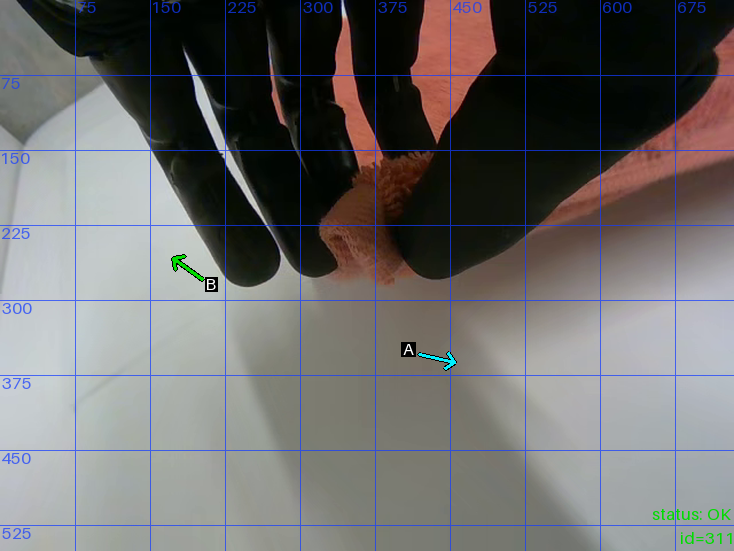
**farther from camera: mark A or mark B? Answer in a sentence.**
Mark B is more distant.

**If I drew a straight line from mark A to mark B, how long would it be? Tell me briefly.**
About 20.8 cm.

